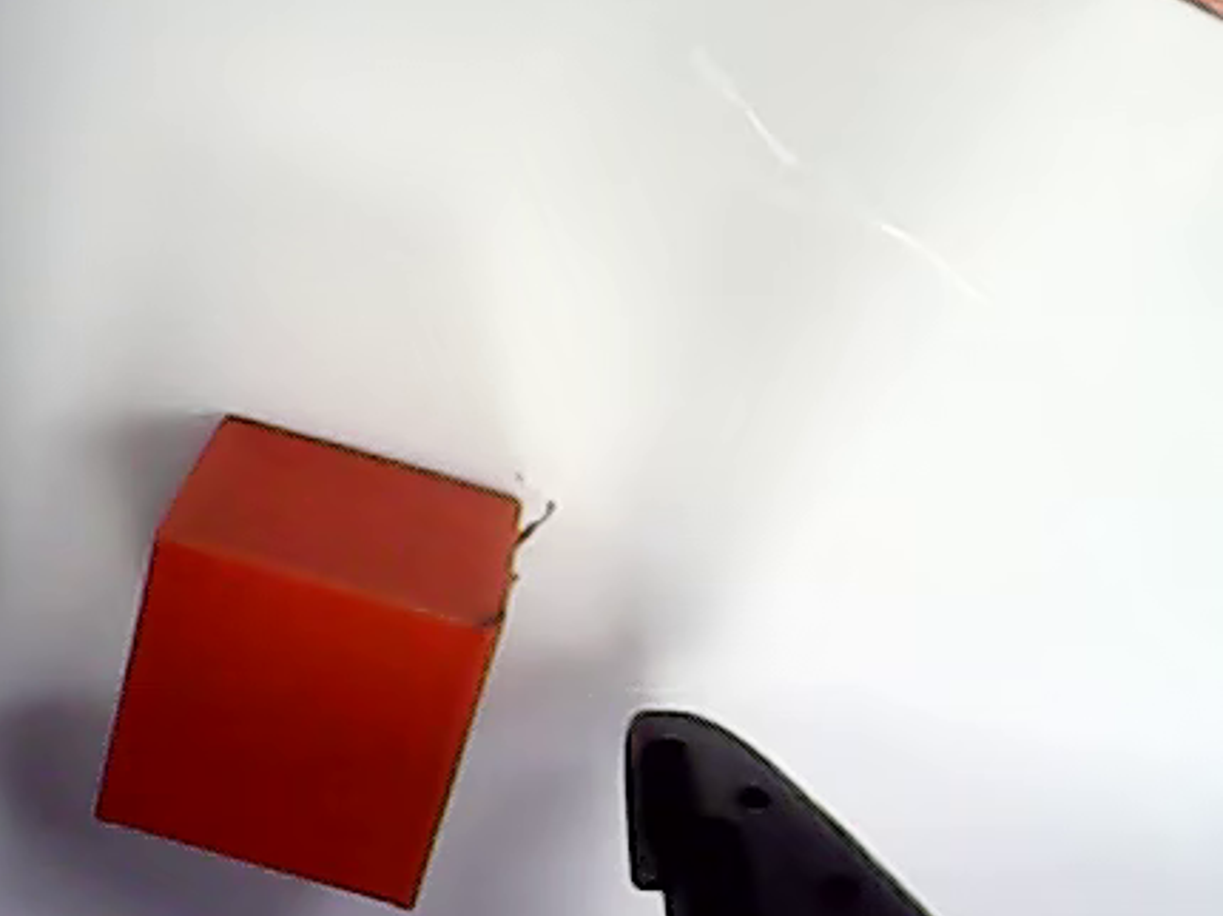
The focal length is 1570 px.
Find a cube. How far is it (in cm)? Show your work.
Pixel: (328, 581)
Opposite edges: (144, 610), (475, 706)
Size in the image = √((475 − 144)² + (706 − 610)²) = 345 px
Real size ≈ 1.9 cm
Depth = focal length × real size ÷ size in the image = 1570 × 1.9 ÷ 345 = 8.6 cm
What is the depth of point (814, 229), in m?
0.095
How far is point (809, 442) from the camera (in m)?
0.099
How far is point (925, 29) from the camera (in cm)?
9.0
